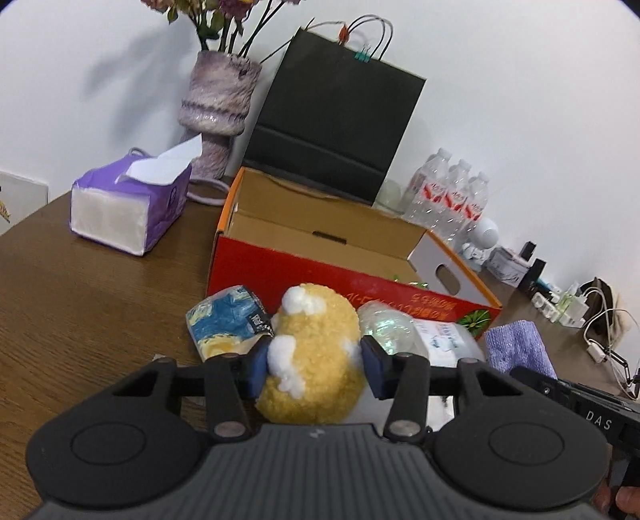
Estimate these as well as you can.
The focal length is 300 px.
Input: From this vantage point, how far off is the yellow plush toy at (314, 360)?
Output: It's roughly 12.7 centimetres from the lens.
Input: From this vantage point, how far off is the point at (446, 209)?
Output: It's roughly 63.3 centimetres from the lens.
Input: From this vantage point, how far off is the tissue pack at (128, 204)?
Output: It's roughly 23.4 centimetres from the lens.
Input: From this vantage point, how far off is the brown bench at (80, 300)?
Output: It's roughly 18.7 centimetres from the lens.
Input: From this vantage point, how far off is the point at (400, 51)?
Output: It's roughly 49.8 centimetres from the lens.
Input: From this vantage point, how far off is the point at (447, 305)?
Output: It's roughly 28.5 centimetres from the lens.
